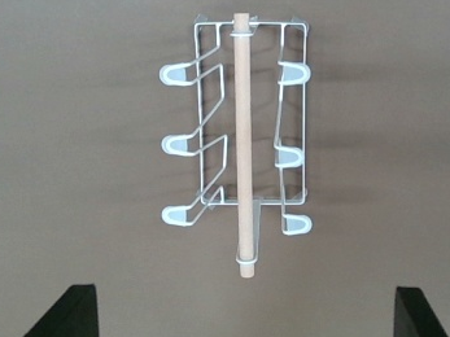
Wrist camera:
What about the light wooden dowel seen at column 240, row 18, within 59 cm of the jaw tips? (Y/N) Y
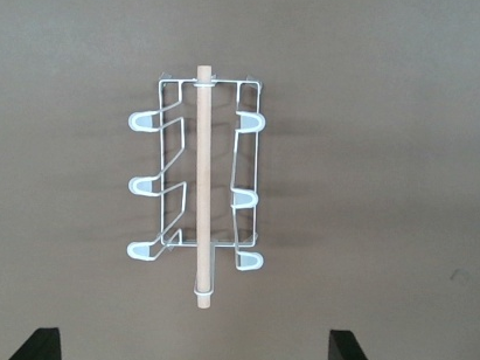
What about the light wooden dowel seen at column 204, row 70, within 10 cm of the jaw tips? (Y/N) N
